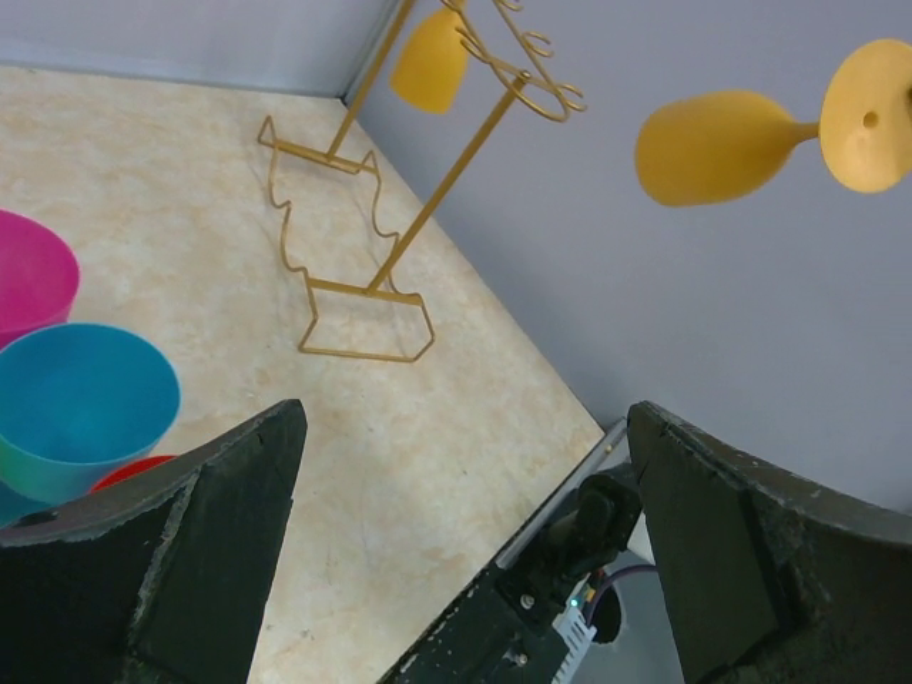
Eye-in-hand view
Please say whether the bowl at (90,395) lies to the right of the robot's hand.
no
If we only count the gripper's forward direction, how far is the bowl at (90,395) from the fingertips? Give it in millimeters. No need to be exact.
105 millimetres
